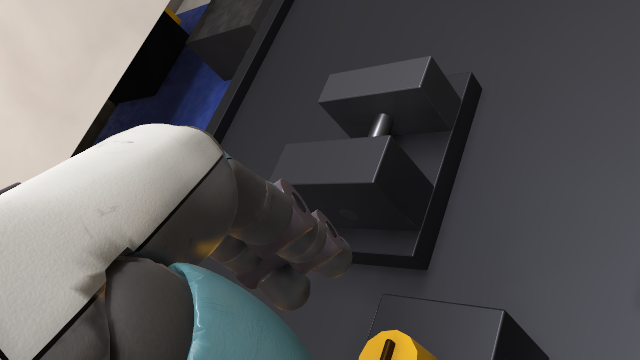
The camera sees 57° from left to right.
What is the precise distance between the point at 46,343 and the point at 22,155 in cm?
192.0

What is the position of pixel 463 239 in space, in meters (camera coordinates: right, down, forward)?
(0.133, 0.055, 0.547)

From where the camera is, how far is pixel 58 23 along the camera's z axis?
1.878 m

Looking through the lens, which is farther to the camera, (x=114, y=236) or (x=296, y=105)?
(x=296, y=105)

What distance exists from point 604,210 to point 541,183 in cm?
6.3

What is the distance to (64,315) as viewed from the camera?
0.081 m

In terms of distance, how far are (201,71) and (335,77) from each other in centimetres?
223.9

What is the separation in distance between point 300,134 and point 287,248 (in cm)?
58.8

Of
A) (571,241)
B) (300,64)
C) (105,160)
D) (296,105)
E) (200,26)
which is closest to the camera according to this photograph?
(105,160)

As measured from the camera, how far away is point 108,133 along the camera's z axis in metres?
3.013

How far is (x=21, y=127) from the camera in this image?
1787mm

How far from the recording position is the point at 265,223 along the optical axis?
19.0 cm

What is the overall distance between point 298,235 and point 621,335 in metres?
0.321

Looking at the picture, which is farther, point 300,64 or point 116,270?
point 300,64

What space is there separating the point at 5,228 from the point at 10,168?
1.895 metres

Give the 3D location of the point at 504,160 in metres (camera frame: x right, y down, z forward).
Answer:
(0.179, -0.019, 0.570)

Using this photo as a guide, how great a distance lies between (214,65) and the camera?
2.486 meters

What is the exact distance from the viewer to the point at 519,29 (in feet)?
2.166

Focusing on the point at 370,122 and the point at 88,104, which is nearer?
the point at 370,122

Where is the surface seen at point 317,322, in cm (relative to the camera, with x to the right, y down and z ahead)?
(-0.3, 14.4, 59.5)

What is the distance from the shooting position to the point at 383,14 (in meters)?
0.843

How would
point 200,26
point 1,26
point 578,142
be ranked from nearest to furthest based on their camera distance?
point 578,142, point 1,26, point 200,26

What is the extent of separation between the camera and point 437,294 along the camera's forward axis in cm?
53.1
